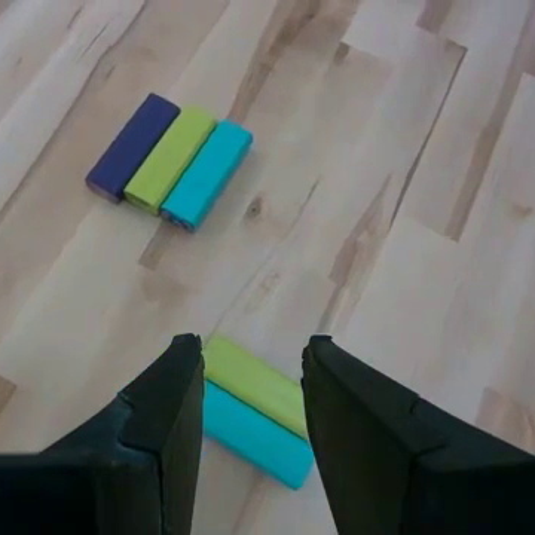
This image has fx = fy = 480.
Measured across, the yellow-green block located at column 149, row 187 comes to 1.0 in.
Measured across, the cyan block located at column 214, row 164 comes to 1.0 in.
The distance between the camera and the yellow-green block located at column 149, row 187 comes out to 11.7 in.
